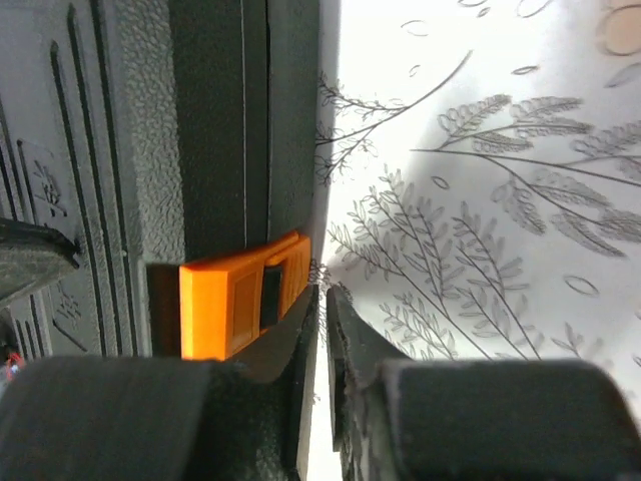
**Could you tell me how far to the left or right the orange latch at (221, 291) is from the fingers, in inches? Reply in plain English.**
The side-to-side move that centers the gripper on the orange latch at (221, 291) is 1.1 inches left.

